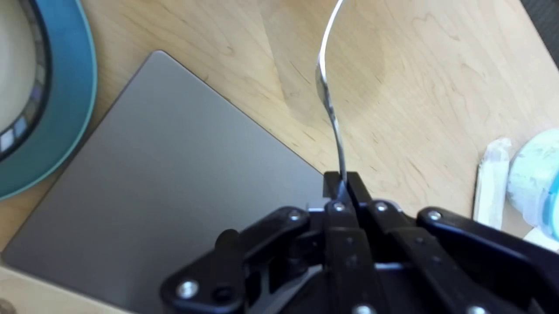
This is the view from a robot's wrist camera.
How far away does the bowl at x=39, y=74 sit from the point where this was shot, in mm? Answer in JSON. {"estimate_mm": 228}
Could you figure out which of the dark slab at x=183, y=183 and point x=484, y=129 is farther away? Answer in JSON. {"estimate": "point x=484, y=129"}
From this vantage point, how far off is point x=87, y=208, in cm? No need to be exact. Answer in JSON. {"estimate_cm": 30}
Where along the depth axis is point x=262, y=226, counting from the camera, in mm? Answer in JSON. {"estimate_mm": 113}
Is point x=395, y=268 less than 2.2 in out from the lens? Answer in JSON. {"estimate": false}
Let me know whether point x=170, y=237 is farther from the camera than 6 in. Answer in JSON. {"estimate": true}
